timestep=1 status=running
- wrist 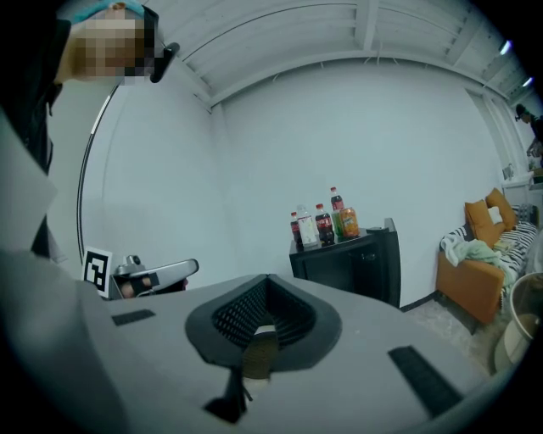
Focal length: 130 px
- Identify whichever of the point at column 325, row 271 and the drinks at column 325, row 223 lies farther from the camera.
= point at column 325, row 271
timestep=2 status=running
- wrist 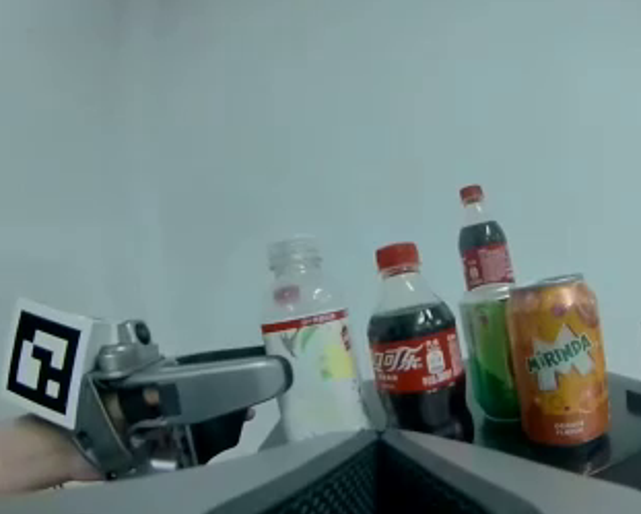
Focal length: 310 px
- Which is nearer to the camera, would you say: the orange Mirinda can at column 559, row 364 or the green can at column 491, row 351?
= orange Mirinda can
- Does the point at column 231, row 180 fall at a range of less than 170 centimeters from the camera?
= Yes
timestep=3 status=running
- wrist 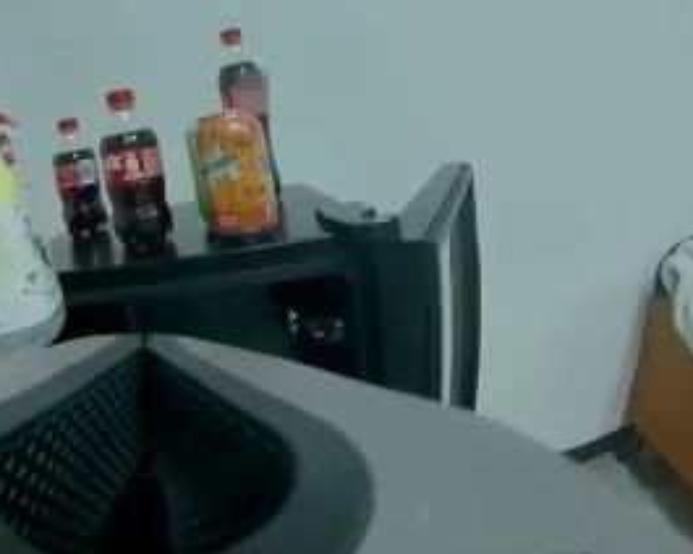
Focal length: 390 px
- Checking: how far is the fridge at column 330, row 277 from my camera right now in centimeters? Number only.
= 37.9
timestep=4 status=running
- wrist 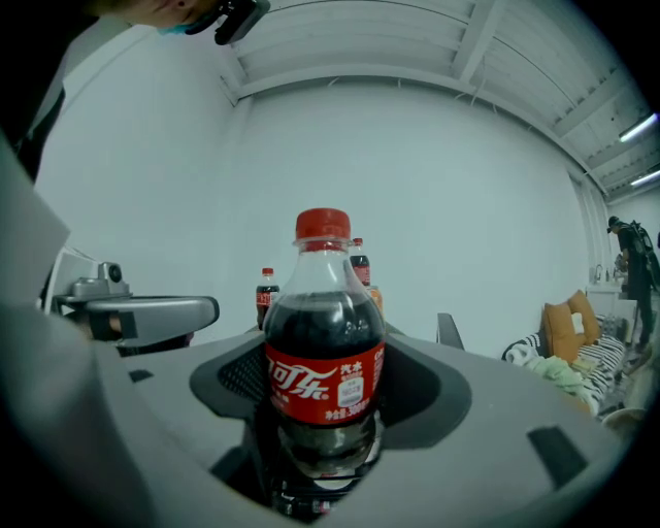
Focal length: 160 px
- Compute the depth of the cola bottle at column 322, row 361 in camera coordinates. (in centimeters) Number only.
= 5.2
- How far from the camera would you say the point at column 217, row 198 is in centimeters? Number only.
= 85.8
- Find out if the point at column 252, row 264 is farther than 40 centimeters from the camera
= Yes
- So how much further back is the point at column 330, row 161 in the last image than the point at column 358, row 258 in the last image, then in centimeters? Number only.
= 39.1
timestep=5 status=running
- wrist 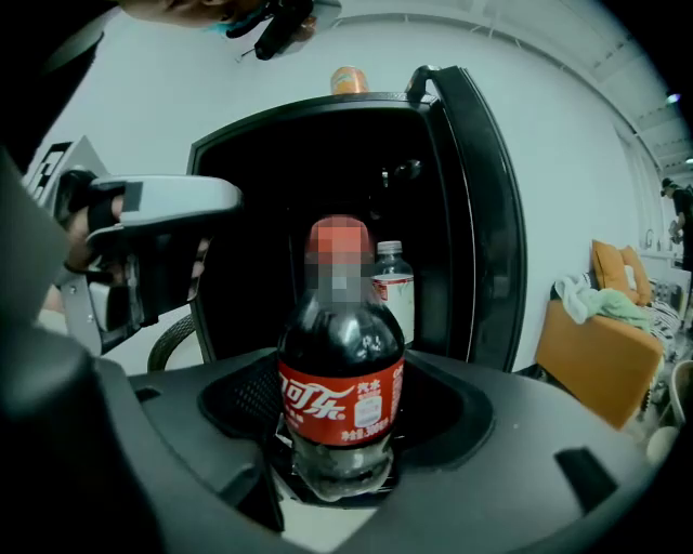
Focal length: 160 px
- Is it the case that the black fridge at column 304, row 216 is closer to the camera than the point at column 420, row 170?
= No
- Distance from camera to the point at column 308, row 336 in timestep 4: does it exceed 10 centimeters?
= No
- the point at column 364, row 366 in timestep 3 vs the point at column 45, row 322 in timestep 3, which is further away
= point at column 364, row 366 in timestep 3
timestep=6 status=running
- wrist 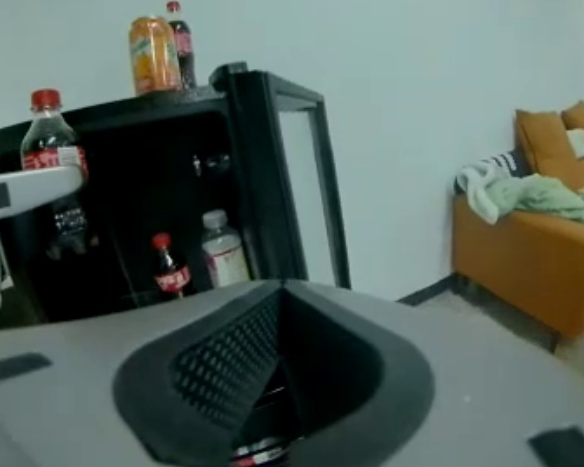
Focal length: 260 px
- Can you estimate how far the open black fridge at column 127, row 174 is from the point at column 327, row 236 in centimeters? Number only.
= 51.1
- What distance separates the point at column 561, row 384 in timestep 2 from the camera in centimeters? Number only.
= 14.5
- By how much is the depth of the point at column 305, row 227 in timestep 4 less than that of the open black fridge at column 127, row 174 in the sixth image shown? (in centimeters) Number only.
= 45.2
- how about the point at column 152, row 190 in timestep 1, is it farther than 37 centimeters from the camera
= Yes
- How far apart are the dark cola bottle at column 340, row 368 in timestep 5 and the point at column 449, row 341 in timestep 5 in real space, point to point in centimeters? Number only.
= 17.0
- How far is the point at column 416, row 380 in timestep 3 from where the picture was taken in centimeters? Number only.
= 35.1
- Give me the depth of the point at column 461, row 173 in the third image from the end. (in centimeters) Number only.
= 71.7
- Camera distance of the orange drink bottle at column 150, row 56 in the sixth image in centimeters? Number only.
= 25.8
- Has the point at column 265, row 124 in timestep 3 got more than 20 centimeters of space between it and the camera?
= Yes
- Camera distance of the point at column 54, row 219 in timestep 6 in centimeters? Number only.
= 19.5
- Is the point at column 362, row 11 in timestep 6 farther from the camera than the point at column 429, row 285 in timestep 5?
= Yes
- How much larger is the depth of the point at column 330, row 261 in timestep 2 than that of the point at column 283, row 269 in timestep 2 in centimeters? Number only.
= 49.2
